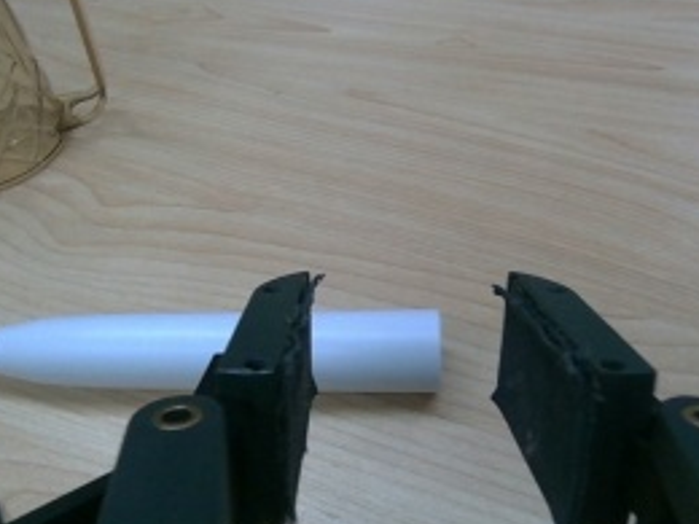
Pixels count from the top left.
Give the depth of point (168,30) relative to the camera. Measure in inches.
14.1 in
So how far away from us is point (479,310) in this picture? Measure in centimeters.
20.2 cm
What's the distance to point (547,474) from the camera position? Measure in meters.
0.082 m
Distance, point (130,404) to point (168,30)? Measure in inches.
9.9 in
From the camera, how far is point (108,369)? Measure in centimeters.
18.7 cm
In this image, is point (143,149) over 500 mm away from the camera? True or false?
false
